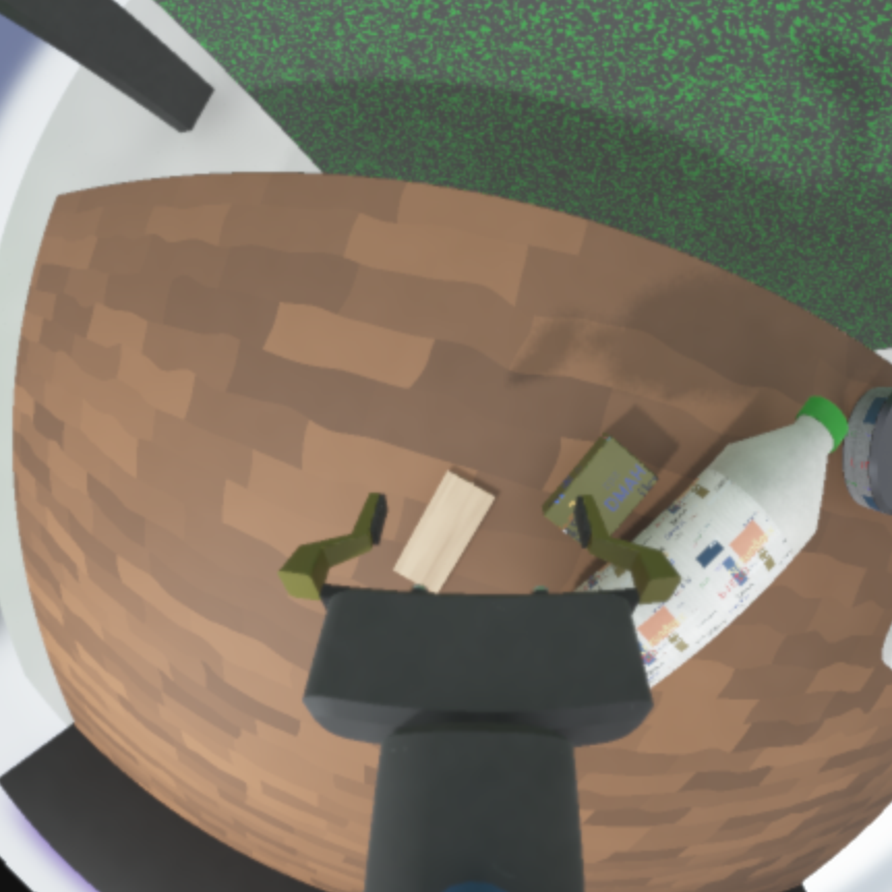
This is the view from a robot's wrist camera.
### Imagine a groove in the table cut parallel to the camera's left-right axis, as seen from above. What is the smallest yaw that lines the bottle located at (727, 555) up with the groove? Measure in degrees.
44

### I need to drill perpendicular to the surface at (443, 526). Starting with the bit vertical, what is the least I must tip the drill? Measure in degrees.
0

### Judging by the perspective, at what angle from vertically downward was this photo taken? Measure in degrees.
12

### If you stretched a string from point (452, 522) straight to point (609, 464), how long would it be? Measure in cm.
8.9

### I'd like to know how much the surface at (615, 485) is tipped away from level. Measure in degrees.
0

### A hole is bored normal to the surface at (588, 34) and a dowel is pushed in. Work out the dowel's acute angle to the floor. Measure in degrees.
0

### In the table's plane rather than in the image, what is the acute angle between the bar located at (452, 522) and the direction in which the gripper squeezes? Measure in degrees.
62

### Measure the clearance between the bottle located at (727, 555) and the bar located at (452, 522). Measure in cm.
5.7

